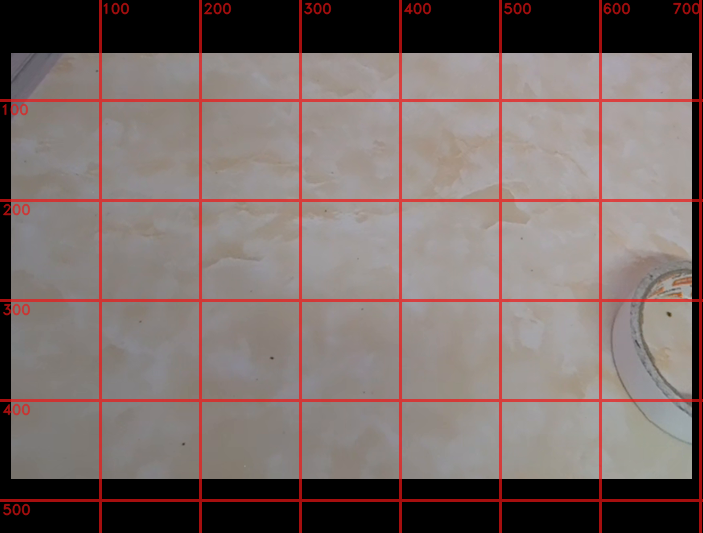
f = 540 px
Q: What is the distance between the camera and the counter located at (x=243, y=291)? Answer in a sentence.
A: The distance between the camera and the counter located at (x=243, y=291) comes out to 0.291 metres.
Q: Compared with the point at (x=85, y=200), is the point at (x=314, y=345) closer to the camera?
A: yes
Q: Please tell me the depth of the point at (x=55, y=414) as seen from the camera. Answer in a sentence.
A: The point at (x=55, y=414) is at a depth of 0.264 metres.
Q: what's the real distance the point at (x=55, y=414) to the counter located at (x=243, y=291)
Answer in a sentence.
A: The actual distance between the point at (x=55, y=414) and the counter located at (x=243, y=291) is close to 0.086 metres.
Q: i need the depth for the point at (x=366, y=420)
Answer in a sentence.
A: The depth of the point at (x=366, y=420) is 0.256 metres.
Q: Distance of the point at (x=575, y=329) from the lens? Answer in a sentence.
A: The estimated depth of the point at (x=575, y=329) from the camera is 0.275 metres.
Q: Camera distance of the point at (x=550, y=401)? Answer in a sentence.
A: In this image, the depth of the point at (x=550, y=401) is roughly 0.256 metres.
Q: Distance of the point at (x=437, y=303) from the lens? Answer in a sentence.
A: The distance from the camera to the point at (x=437, y=303) is 0.285 metres.
